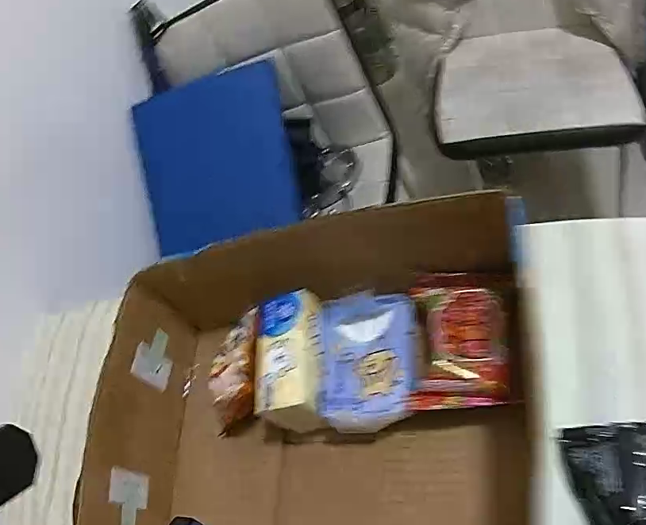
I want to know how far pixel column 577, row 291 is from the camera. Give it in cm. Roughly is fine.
35cm.
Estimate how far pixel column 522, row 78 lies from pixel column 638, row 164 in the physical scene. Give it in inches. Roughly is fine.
21in.
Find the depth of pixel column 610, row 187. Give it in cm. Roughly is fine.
118cm.
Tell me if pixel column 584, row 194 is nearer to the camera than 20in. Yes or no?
No.
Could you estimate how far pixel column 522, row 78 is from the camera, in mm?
944mm.
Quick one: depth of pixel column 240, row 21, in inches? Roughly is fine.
34in.
